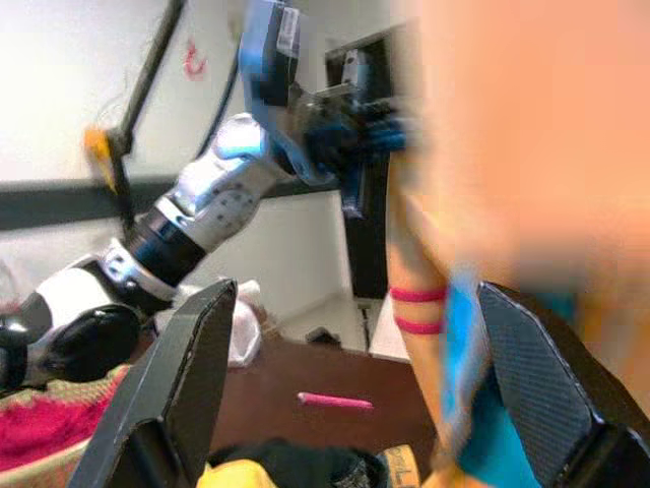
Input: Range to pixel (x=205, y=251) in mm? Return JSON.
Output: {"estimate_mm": 323}
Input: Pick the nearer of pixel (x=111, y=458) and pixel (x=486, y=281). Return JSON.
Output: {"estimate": "pixel (x=111, y=458)"}
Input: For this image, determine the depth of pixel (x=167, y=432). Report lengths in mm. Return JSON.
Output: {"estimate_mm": 68}
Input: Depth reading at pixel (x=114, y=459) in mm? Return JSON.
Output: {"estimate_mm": 63}
